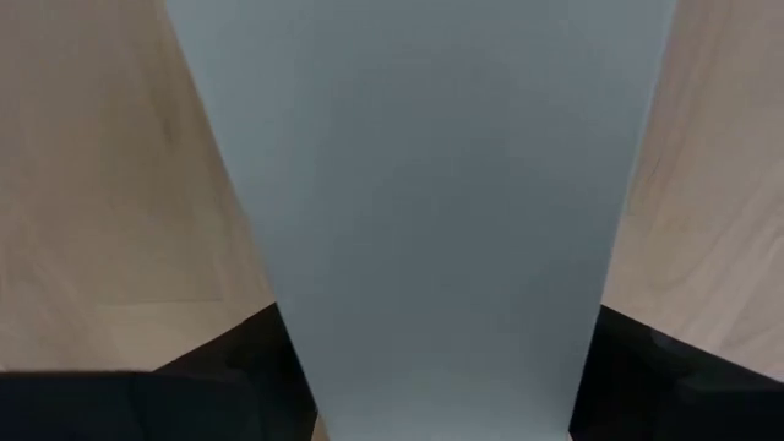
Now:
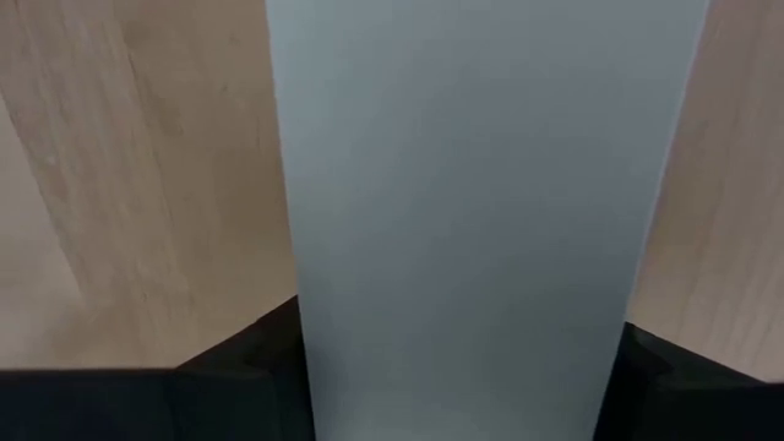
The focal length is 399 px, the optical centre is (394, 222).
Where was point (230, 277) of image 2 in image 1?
[69, 183]
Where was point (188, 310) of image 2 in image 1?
[25, 233]
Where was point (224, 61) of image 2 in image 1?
out of view
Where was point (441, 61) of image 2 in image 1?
out of view
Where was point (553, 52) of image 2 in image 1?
out of view
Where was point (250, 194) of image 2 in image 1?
[62, 64]
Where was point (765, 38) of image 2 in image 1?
out of view
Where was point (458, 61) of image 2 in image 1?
out of view
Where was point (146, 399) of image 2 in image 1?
on the gripper
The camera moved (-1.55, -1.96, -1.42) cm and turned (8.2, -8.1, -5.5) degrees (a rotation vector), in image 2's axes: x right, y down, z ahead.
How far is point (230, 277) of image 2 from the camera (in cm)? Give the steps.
Same point in image 1: (69, 183)
Lens distortion: small
Without the rotation = (69, 183) rotated by (-8.2, 8.1, 5.5) degrees = (158, 216)
Disparity in x = 158 − 230 = -72 px
Pixels from centre = 158 − 394 = -236 px
Depth = (focal length × move right − pixels from centre × move ahead) / disparity = (399 × (-1.55) − (-236) × (-1.42)) / (-72) = (-618.45 − 335.12) / (-72) = -953.57 / (-72) = 13.2 cm
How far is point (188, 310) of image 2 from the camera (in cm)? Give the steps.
Same point in image 1: (25, 233)
Lens distortion: small
Without the rotation = (25, 233) rotated by (-8.2, 8.1, 5.5) degrees = (114, 257)
Disparity in x = 114 − 188 = -74 px
Pixels from centre = 114 − 394 = -280 px
Depth = (focal length × move right − pixels from centre × move ahead) / disparity = (399 × (-1.55) − (-280) × (-1.42)) / (-74) = (-618.45 − 397.6) / (-74) = -1016.05 / (-74) = 13.7 cm
